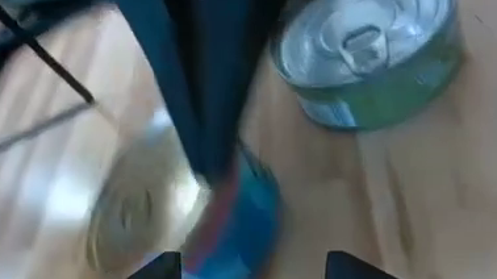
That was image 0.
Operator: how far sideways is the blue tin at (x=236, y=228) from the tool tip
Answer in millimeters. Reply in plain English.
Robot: Just about 4 mm left.
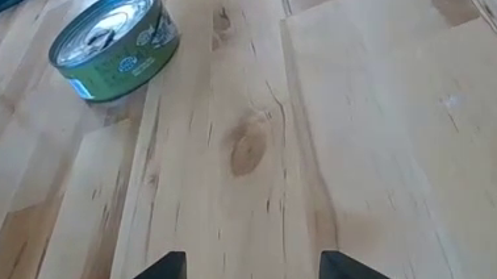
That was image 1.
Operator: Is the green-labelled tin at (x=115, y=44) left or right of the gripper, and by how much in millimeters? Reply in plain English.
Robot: About 73 mm left.
